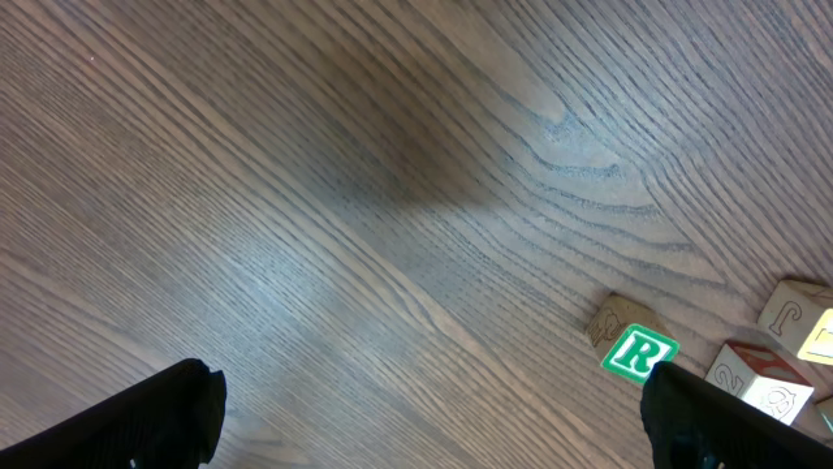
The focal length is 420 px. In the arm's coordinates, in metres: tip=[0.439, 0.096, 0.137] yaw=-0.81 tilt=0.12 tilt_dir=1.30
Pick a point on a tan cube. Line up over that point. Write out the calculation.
Tan cube: pixel (797, 314)
Spot straight below the gripper: (432, 208)
Offset right in the image ≈ 0.186 m
Offset up in the image ≈ -0.043 m
Image right, in the arm's axes = (cos(yaw), sin(yaw)) = (cos(-0.81), sin(-0.81)) = (0.689, -0.724)
Image up, in the arm's axes = (-sin(yaw), cos(yaw)) = (0.724, 0.689)
Move = offset right × image right + offset up × image up = 0.186 × (0.689, -0.724) + (-0.043) × (0.724, 0.689) = (0.097, -0.164) m
Goal = tip + move = (0.439, 0.096) + (0.097, -0.164) = (0.536, -0.068) m
Distance to move = √(0.097² + (-0.164)²) = 0.191 m
Lined up already (within 0.02 m)? 0.191 ≥ 0.02, so no
